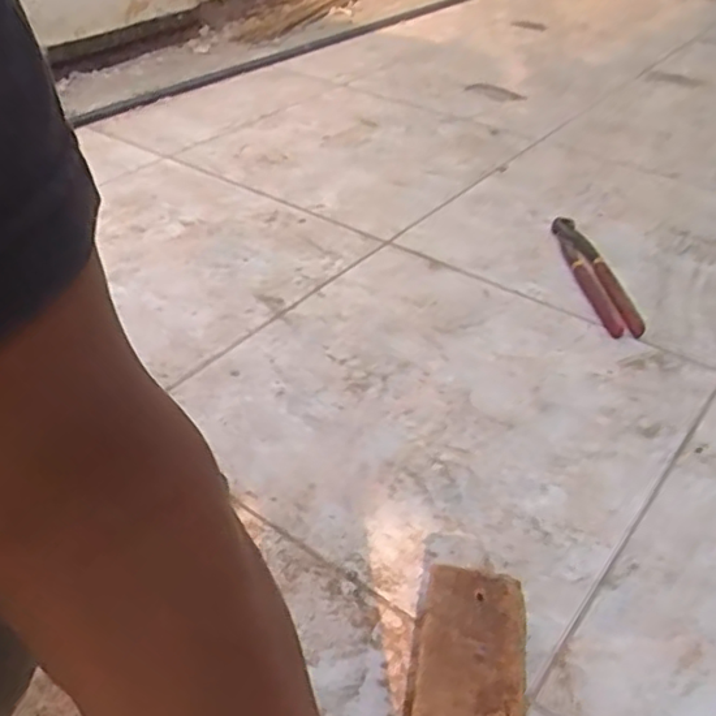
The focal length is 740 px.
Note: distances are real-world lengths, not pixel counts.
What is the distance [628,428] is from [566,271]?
0.846 feet

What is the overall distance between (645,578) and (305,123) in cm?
93.8

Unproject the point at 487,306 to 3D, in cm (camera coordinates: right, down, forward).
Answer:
(13.9, -5.5, 79.5)

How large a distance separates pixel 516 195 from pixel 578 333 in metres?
0.338

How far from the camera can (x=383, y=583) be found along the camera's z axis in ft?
1.727

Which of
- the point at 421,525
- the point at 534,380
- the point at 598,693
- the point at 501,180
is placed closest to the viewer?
the point at 598,693

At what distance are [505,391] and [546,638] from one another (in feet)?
0.833

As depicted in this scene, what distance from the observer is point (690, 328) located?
30.80 inches

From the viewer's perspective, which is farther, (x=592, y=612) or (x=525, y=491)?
(x=525, y=491)

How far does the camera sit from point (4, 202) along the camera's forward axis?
0.162 metres

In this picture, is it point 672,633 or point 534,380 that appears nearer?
point 672,633

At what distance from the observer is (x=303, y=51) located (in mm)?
1636

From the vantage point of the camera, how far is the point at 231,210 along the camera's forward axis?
983 millimetres

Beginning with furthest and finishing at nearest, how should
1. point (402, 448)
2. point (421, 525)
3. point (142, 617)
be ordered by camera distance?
point (402, 448), point (421, 525), point (142, 617)

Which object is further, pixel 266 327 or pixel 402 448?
pixel 266 327

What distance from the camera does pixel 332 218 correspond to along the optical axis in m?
0.967

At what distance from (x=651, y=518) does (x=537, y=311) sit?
0.288m

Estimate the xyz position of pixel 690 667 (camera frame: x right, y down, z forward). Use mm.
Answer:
(215, 200, 479)

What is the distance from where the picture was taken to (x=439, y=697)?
41.2 centimetres

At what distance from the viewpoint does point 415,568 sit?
20.96 inches

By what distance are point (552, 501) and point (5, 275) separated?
498 mm

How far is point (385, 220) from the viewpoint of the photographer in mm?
968

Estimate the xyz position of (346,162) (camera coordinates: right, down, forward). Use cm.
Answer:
(-1.7, -30.1, 113.8)
